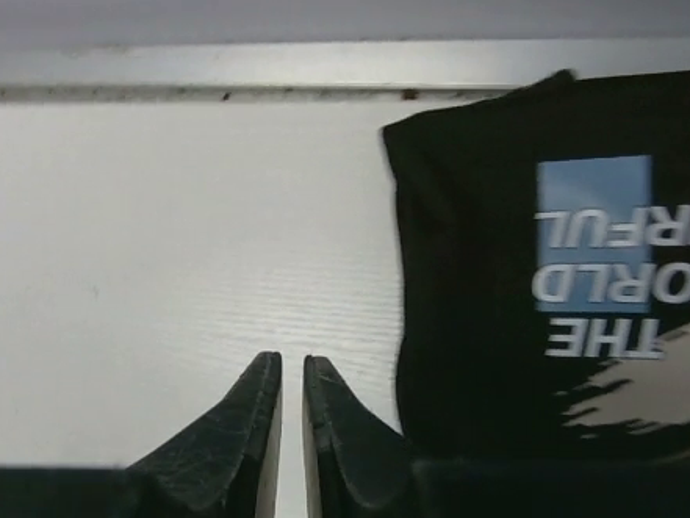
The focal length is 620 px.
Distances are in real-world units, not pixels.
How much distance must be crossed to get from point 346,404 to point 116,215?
207 millimetres

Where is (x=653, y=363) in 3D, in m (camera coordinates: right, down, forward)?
(0.099, 0.034, 0.202)

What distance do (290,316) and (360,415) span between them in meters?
0.152

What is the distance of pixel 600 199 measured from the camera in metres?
0.212

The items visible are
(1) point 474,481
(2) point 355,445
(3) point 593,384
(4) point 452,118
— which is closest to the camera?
(1) point 474,481

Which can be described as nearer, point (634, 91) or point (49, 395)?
point (634, 91)

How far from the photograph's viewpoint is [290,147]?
261mm

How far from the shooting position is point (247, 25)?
249mm

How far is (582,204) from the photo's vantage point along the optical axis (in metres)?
0.214

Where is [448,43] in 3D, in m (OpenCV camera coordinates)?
(0.039, -0.082, 0.243)

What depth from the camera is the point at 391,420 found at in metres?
0.234

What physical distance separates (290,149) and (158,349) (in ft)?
0.342

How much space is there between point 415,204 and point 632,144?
7.6 centimetres

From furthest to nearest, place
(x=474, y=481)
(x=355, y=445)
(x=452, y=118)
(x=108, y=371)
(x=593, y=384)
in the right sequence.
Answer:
(x=108, y=371)
(x=452, y=118)
(x=593, y=384)
(x=355, y=445)
(x=474, y=481)

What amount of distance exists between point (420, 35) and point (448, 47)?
1.2 cm

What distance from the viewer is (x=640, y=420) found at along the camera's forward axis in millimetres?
200

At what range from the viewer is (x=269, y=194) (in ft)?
0.856

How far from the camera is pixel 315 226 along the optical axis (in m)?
0.254

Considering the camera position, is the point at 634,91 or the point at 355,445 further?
the point at 634,91

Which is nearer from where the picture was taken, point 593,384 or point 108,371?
point 593,384

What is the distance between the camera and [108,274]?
27.7cm

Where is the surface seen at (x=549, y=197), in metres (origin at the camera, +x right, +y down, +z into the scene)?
(0.070, -0.021, 0.219)
